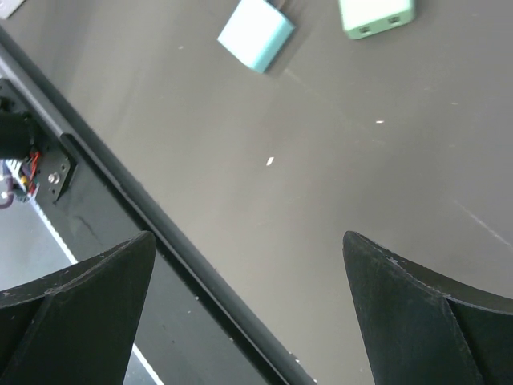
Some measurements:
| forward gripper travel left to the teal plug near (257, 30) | 0.159 m |
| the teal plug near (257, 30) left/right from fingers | Right 0.005 m |
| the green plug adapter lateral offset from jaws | Right 0.073 m |
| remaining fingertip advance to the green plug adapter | 0.130 m |
